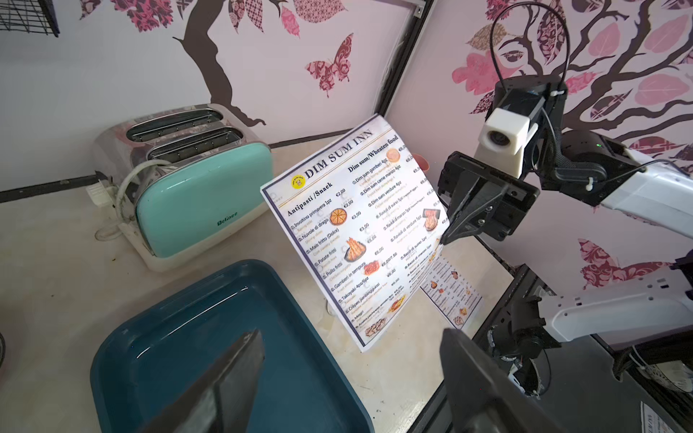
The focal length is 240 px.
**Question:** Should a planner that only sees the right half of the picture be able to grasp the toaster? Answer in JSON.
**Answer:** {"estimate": "no"}

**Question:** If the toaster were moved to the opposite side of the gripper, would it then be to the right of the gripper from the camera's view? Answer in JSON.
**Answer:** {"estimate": "yes"}

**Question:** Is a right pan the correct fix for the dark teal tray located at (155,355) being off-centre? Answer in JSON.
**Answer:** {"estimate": "no"}

